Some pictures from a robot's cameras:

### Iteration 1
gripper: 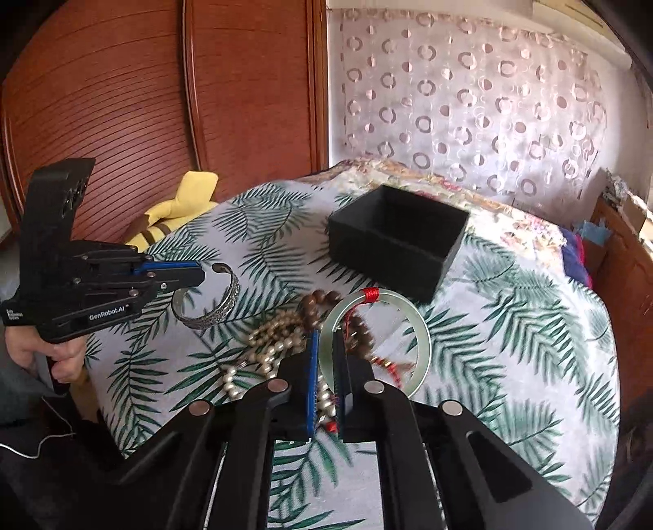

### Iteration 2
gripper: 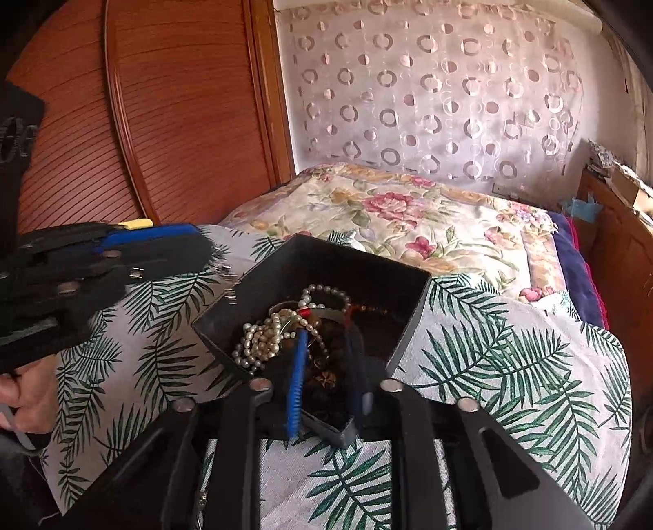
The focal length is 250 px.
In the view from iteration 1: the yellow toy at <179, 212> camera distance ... 58.2 centimeters.
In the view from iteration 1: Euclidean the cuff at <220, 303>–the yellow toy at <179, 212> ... 48.4 centimeters.
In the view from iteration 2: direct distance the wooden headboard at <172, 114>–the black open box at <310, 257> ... 89.1 centimeters.
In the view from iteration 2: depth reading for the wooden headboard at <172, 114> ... 64.8 centimeters.
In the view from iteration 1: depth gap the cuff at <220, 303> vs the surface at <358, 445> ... 10.3 centimeters.
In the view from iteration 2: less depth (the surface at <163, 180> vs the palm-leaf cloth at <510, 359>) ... The palm-leaf cloth at <510, 359>.
